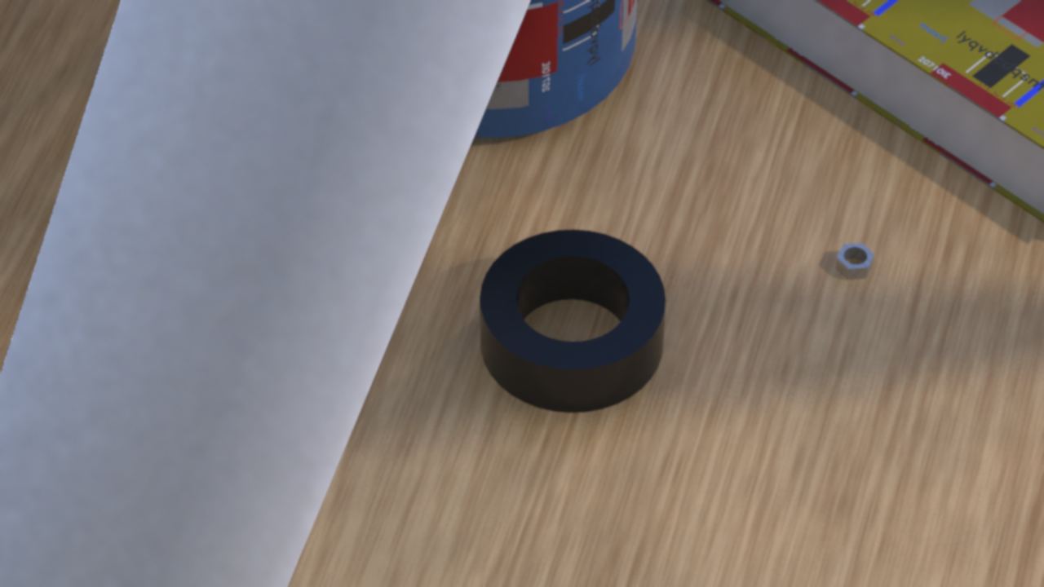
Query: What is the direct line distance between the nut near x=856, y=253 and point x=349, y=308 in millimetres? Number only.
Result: 393
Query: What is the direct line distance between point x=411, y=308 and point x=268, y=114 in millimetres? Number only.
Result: 399
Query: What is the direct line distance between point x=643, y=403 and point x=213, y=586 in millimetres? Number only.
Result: 308
